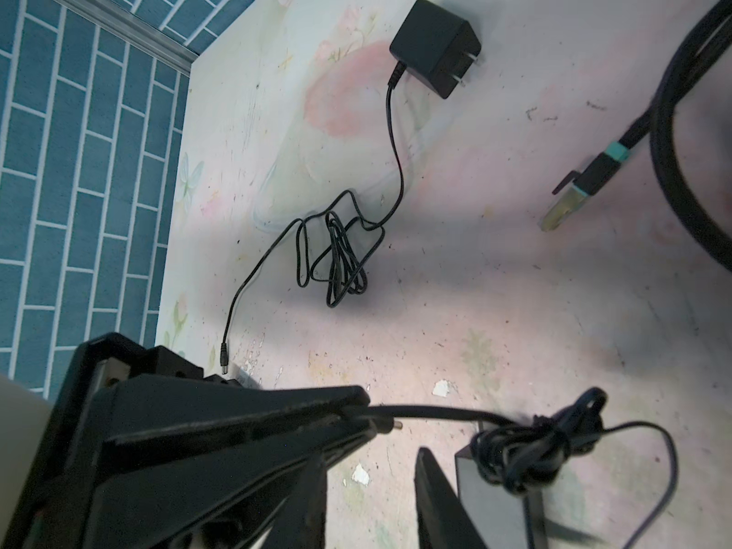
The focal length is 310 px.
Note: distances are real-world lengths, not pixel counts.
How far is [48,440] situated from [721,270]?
0.251 m

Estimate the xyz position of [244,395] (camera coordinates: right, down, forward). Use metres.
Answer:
(-0.041, 0.038, 0.102)

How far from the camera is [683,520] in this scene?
0.393 feet

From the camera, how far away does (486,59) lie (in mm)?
203

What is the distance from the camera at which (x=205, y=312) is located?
43.6 cm

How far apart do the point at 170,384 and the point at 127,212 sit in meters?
0.621

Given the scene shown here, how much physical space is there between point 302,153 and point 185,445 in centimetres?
28.1

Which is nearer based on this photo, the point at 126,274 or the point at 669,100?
the point at 669,100

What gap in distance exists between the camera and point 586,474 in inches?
5.57

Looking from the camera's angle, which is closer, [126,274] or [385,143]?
[385,143]

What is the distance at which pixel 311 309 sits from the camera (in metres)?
0.286

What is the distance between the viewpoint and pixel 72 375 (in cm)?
11.0

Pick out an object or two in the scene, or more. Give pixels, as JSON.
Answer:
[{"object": "plug", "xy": [387, 422]}, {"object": "cord", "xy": [442, 413]}]

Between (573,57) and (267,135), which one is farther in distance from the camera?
(267,135)

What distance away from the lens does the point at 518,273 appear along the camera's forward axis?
0.568 feet

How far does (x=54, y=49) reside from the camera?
1.635ft

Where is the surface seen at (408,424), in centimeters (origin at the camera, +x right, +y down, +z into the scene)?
(2.9, 9.5, 20.6)

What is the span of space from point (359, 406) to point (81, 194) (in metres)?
0.659
